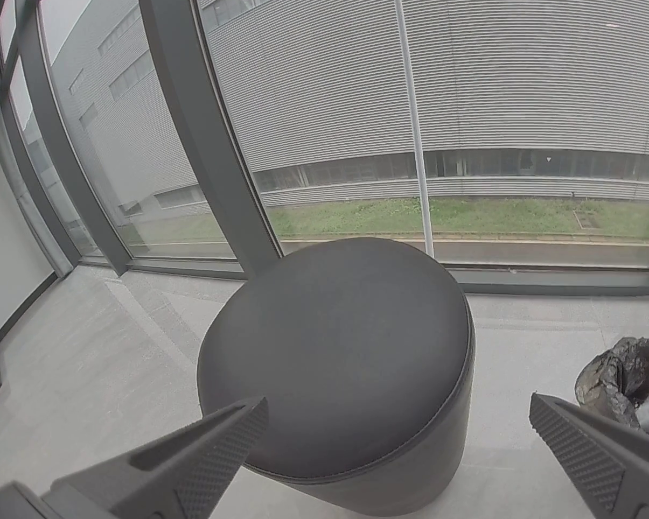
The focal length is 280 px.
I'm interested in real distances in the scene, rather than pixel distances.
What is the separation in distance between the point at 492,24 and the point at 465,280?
2.361ft

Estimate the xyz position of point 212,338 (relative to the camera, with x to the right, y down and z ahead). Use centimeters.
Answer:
(-13.6, 9.2, 32.9)

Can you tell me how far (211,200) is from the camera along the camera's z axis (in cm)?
92.6

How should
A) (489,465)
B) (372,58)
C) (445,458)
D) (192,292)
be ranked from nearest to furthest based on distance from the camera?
(445,458) < (489,465) < (372,58) < (192,292)

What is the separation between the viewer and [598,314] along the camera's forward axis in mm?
553

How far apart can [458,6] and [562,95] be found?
12.90 inches

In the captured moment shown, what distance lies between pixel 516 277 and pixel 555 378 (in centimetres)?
34.3

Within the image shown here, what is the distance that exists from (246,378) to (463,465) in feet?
1.627

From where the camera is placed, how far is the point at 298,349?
0.273 meters

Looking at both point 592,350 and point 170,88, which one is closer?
point 592,350

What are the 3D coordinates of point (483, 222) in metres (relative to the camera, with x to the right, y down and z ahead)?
(0.467, -0.113, 0.741)

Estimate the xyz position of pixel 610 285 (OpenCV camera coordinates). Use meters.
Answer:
(0.847, 0.079, 0.561)

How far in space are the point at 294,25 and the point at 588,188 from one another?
0.922m

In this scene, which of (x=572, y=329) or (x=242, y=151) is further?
(x=242, y=151)

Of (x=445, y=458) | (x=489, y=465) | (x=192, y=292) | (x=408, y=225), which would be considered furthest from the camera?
(x=192, y=292)

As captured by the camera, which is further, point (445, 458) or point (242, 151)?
point (242, 151)

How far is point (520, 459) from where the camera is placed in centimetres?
39.9

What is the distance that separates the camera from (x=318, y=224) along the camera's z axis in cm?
101.8

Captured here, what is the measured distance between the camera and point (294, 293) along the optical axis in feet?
1.129

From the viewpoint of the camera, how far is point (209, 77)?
802 mm

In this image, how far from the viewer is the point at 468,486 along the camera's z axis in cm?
40.6

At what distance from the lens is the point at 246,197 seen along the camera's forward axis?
1.004 m

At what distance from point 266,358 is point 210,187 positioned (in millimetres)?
765
